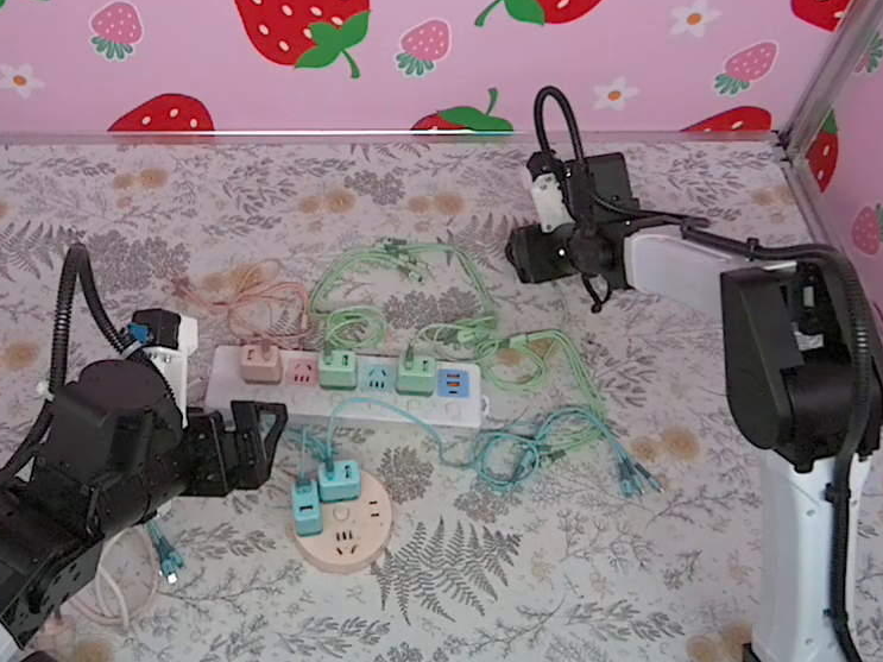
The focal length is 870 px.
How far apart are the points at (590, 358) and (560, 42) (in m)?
0.423
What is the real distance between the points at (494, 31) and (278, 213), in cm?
37.5
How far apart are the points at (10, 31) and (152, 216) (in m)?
0.303
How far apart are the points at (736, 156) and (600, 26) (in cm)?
29.0
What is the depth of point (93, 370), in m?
0.582
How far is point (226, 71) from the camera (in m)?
1.197
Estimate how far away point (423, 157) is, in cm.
123.0
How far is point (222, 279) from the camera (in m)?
1.091
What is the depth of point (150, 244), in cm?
112.4
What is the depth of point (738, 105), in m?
1.248
